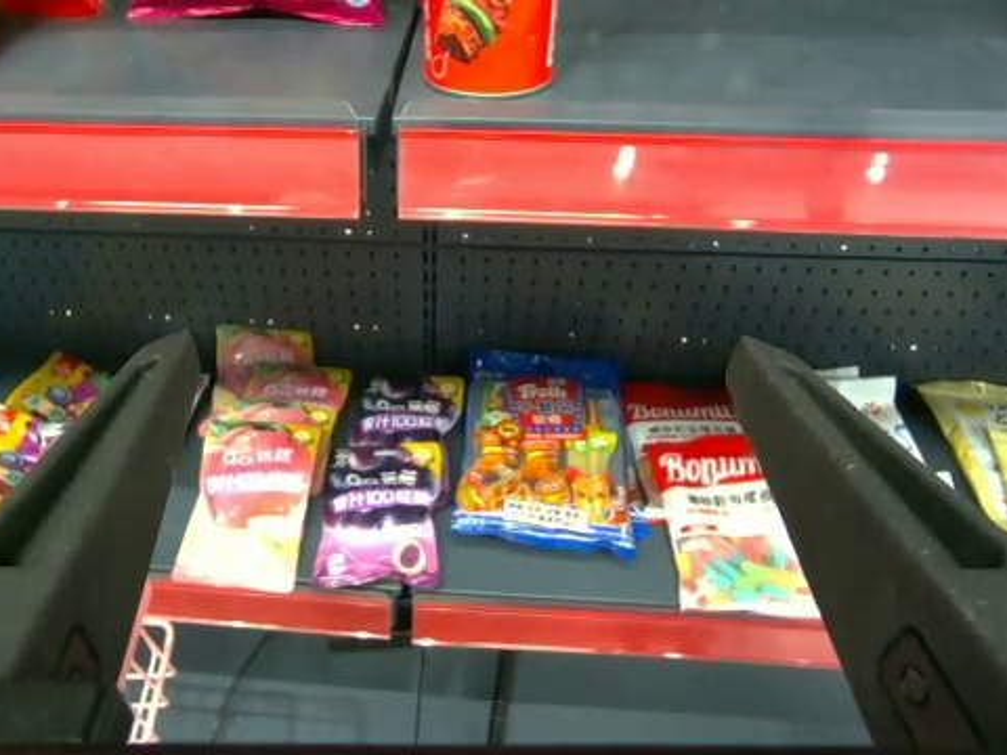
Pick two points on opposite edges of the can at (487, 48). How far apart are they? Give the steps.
Physical size ≈ 6.2 cm
Edges: (424, 48), (552, 48)
Size in the image = 552 − 424 = 128 px
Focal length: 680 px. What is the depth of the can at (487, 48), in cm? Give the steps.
Depth = focal length × physical size ÷ size in the image = 680 × 6.2 ÷ 128 = 32.9 cm
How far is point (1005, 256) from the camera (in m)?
0.645
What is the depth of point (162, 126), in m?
0.313
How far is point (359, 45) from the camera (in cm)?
39.1
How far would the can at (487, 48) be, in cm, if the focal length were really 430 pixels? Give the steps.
Depth = focal length × physical size ÷ size in the image = 430 × 6.2 ÷ 128 = 20.8 cm
